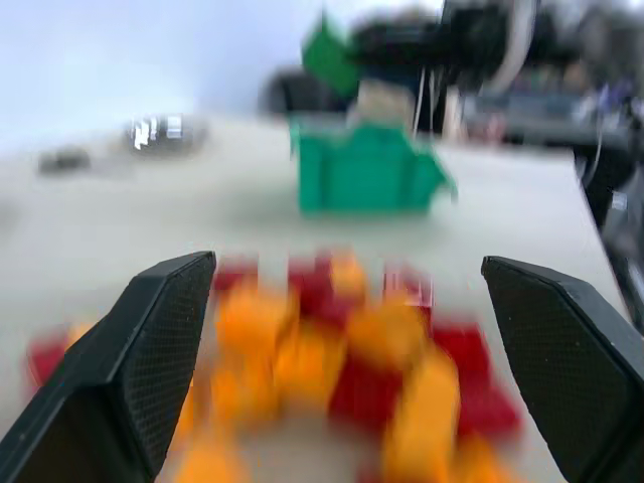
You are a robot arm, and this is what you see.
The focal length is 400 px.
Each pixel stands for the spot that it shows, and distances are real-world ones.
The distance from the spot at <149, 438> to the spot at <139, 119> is 75cm.
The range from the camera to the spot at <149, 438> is 6cm.
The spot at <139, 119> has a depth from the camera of 70cm.
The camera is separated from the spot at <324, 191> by 41cm.
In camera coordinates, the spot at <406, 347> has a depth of 20cm.
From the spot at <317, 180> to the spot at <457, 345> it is 23cm.
